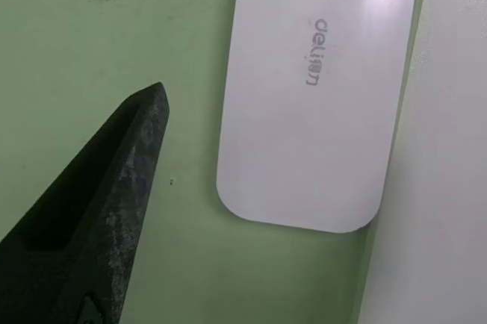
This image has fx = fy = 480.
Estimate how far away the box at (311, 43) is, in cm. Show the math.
Actual size ≈ 6.0 cm
Opposite edges: (232, 32), (405, 57)
Size in pixels = √((405 - 232)² + (57 - 32)²) = 175 px
Depth = focal length · actual size / size in pixels = 480 · 6.0 / 175 = 16.5 cm
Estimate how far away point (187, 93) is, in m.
0.197
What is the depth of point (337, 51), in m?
0.163
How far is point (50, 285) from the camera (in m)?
0.067
